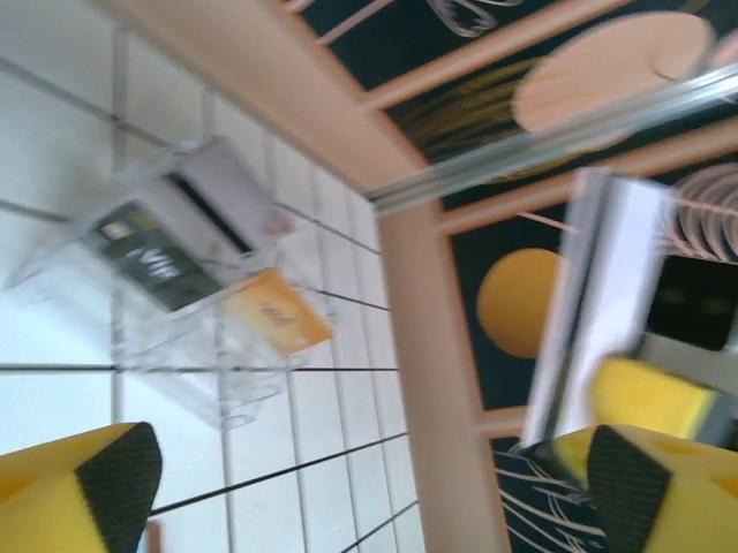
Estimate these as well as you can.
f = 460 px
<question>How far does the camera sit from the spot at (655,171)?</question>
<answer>About 68.5 cm.</answer>
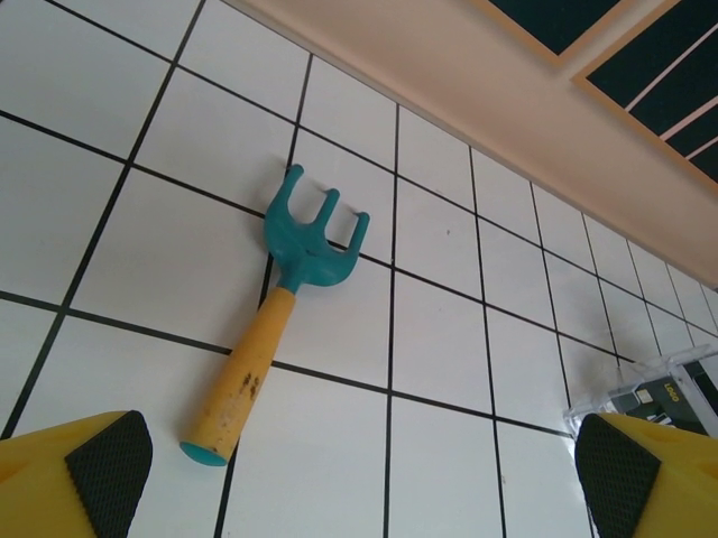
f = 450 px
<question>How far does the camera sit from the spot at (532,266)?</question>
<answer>About 46.4 cm.</answer>
